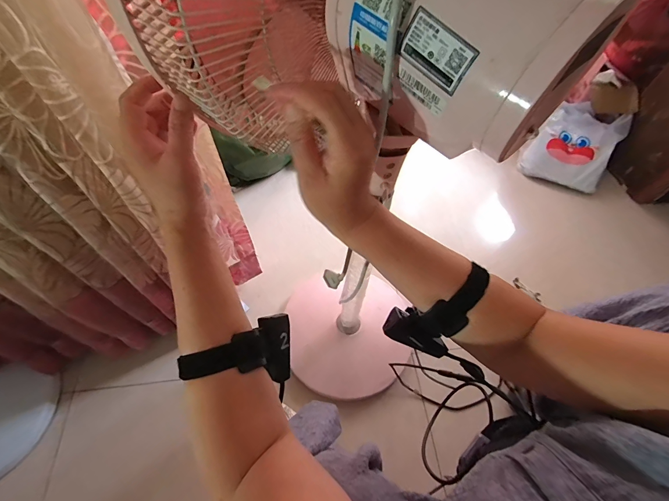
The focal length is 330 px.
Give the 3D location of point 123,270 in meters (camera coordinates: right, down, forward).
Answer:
(-0.356, 0.034, 0.553)

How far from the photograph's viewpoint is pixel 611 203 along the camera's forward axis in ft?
4.055

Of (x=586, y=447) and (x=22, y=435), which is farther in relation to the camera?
(x=22, y=435)

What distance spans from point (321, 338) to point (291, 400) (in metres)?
0.154

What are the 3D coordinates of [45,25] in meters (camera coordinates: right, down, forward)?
(-0.271, -0.211, 0.307)

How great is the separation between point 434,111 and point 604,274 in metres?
1.684

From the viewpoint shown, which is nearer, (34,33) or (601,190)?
(34,33)

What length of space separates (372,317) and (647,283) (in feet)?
4.538

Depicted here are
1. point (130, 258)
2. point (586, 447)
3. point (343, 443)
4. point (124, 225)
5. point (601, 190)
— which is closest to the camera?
point (586, 447)

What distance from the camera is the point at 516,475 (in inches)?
9.82

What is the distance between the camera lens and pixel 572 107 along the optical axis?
1.244m

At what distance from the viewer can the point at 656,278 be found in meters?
1.364

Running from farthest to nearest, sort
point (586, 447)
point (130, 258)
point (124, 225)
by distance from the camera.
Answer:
1. point (130, 258)
2. point (124, 225)
3. point (586, 447)

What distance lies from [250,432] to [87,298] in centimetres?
47.2

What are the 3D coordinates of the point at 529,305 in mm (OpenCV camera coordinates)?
(192, 54, 322)

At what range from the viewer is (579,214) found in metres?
1.316

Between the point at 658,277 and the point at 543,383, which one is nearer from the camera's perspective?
the point at 543,383

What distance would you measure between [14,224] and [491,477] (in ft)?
1.952

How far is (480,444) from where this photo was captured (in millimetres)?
420

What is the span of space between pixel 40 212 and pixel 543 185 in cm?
148.4

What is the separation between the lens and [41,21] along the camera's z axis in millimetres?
303

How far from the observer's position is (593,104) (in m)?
1.272

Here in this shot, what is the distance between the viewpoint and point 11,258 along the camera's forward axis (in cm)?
44.2
